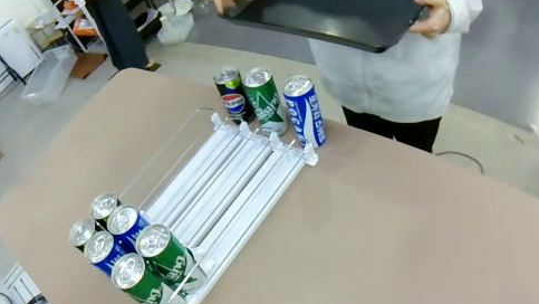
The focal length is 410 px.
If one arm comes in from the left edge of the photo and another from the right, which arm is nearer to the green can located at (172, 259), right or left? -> Left.
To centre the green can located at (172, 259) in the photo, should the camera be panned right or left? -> Left.
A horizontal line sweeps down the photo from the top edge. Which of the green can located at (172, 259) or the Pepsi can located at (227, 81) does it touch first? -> The Pepsi can.
